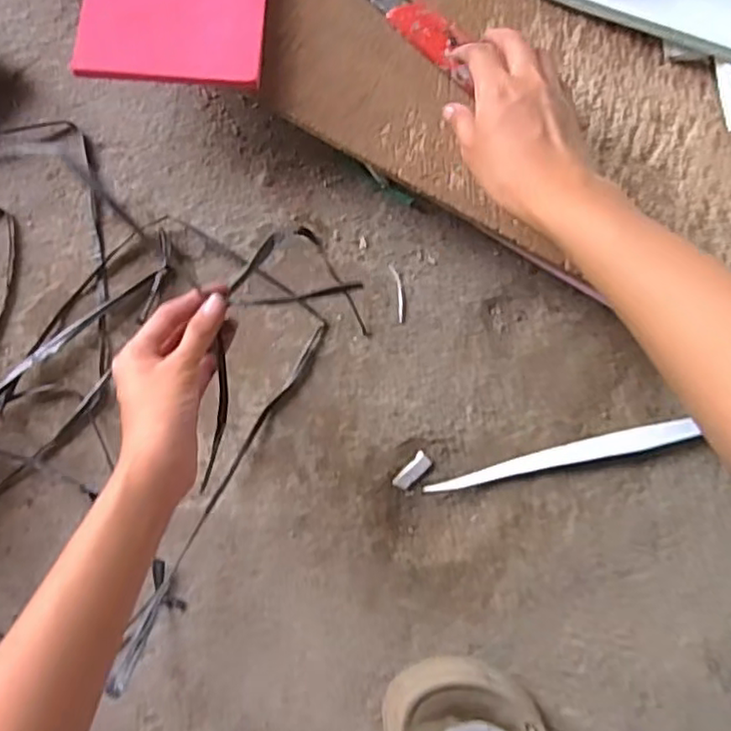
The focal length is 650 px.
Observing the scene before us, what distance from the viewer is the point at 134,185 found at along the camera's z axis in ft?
1.58

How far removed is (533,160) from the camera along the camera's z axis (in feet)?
1.21

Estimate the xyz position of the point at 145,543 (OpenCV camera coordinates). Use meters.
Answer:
(-0.114, 0.089, 0.320)

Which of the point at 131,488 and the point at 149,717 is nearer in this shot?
the point at 131,488

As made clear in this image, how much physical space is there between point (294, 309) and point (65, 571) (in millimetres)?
275

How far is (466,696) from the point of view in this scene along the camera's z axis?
1.603ft

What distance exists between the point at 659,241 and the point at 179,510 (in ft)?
1.16

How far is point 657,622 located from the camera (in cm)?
55.7

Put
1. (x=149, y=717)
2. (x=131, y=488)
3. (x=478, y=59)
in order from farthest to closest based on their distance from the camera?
(x=149, y=717) > (x=478, y=59) > (x=131, y=488)

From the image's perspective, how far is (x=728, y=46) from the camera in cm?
47.8

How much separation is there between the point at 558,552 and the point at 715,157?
0.30 meters

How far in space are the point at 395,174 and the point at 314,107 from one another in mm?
76

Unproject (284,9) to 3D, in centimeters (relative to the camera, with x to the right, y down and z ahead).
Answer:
(-6.1, -26.1, 44.9)

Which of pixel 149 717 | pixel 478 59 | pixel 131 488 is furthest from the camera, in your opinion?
pixel 149 717

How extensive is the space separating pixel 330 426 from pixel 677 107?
0.34 metres

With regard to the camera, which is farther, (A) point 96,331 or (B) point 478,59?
(A) point 96,331

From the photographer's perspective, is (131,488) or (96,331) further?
(96,331)

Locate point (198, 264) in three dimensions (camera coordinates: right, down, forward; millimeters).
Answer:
(-136, -81, 491)

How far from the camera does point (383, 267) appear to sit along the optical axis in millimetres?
525

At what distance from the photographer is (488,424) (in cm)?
53.7

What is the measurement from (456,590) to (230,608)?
0.17 m

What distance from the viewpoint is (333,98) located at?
0.46 metres

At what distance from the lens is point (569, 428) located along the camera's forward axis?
0.55 m
